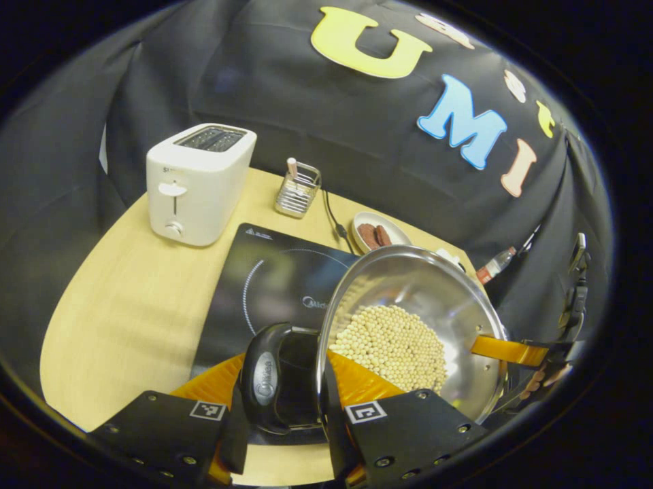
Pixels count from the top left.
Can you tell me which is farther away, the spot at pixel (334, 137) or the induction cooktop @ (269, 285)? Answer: The spot at pixel (334, 137).
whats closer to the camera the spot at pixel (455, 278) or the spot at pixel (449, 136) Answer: The spot at pixel (455, 278).
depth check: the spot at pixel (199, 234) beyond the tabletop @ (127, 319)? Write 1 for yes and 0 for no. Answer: 1
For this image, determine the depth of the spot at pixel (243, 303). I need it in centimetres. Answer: Approx. 23.9 cm.
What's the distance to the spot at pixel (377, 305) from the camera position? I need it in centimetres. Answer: Approx. 24.2 cm.
